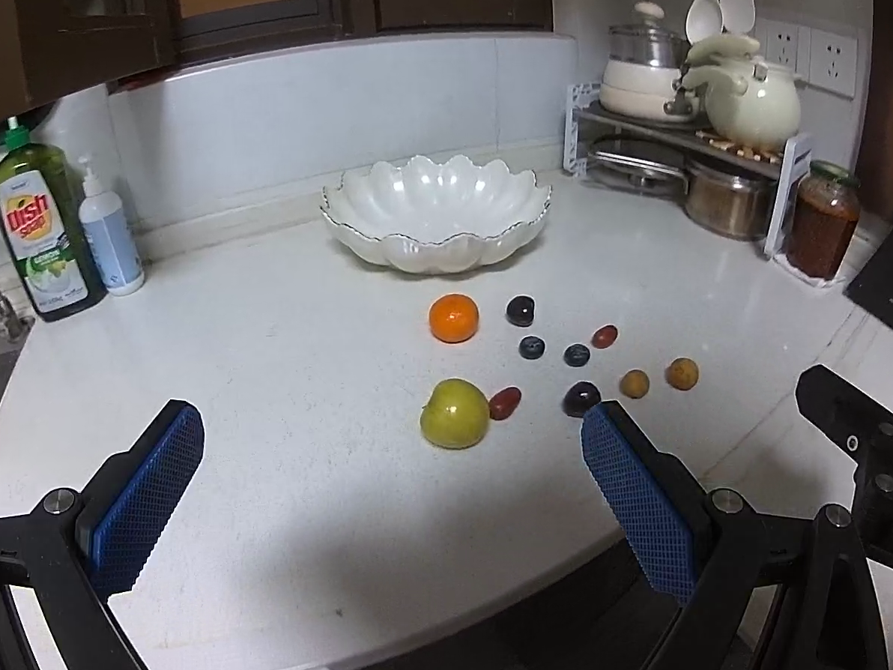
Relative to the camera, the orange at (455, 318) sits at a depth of 398mm.
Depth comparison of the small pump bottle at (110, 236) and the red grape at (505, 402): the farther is the small pump bottle.
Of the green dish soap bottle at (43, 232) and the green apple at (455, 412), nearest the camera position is the green apple.
